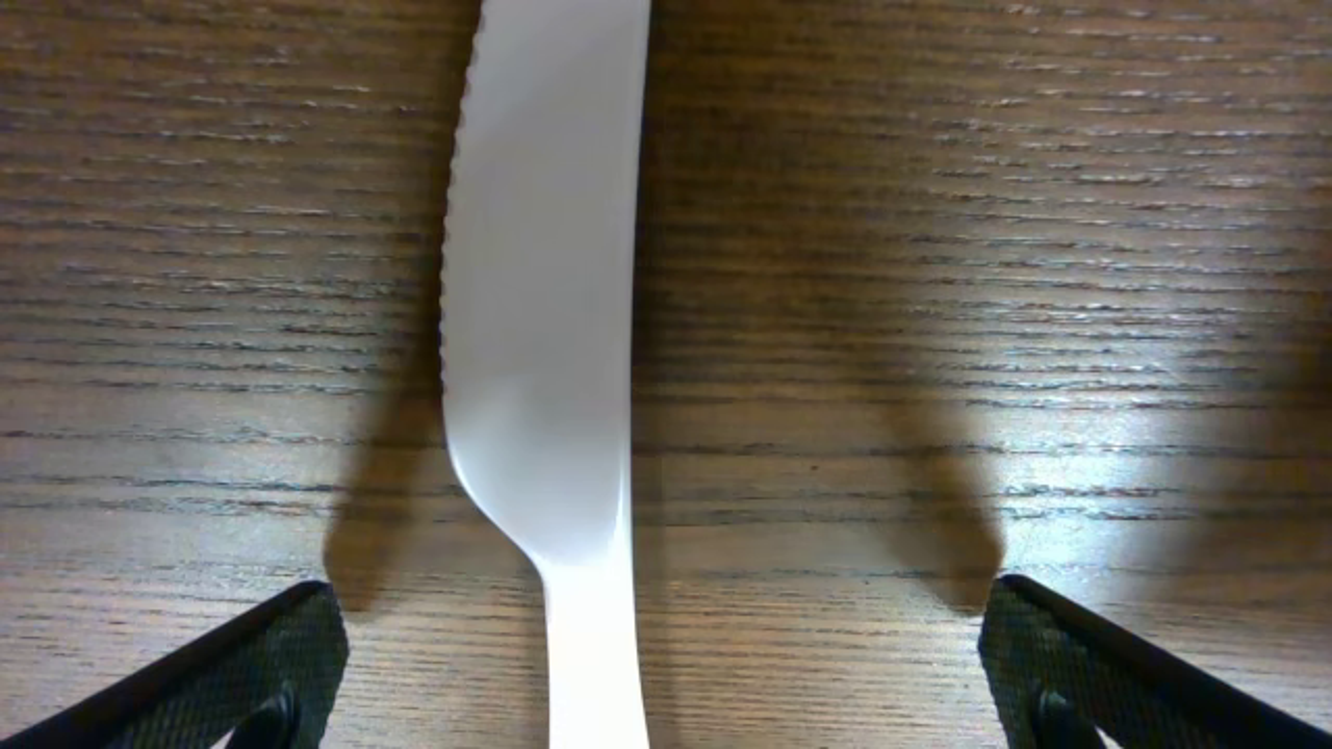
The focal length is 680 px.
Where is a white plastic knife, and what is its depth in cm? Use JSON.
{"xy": [544, 194], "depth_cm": 7.1}
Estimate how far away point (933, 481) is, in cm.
9.2
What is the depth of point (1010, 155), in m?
0.07
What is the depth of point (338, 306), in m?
0.08
